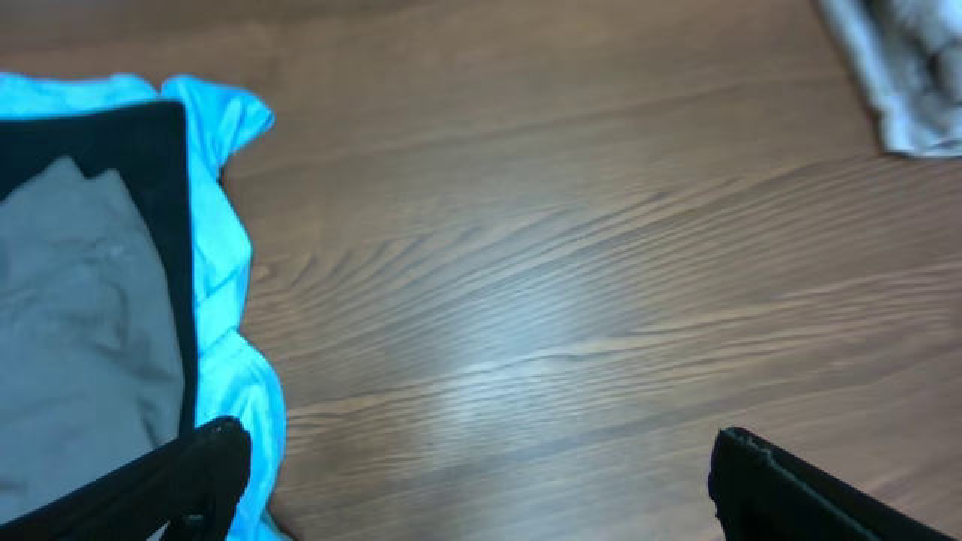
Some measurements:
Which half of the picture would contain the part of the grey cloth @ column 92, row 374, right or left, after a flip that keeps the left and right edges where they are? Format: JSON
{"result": "left"}
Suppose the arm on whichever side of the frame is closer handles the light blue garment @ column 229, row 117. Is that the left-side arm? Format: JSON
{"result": "yes"}
